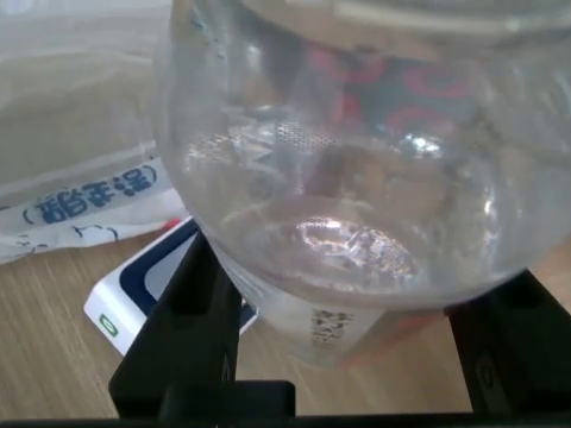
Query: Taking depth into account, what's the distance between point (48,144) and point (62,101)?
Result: 1.6 in
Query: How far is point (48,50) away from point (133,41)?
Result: 2.6 in
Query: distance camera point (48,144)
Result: 13.1 in
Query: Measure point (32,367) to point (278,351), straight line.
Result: 7.1 in
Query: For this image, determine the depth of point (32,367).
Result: 10.3 in
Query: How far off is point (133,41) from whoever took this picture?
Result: 13.0 in
